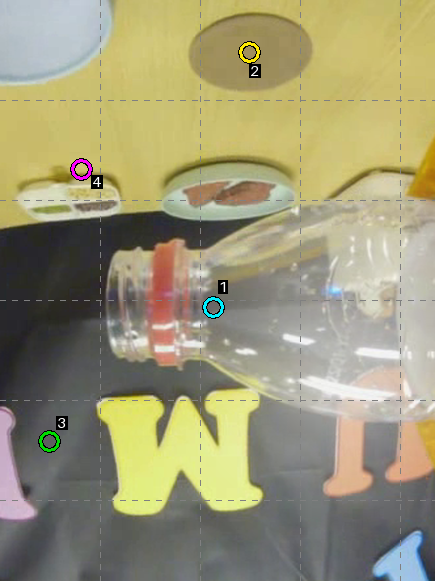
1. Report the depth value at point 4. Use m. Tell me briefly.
0.542 meters or so.
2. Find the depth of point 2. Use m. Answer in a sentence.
It's about 0.318 meters away.
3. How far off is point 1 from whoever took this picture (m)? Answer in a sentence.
The depth is 0.101 meters.
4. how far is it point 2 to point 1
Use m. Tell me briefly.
Best guess: 0.298 meters.
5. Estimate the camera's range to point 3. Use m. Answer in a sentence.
It's roughly 0.806 meters from the lens.
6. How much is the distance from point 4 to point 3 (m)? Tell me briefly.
Roughly 0.580 meters.
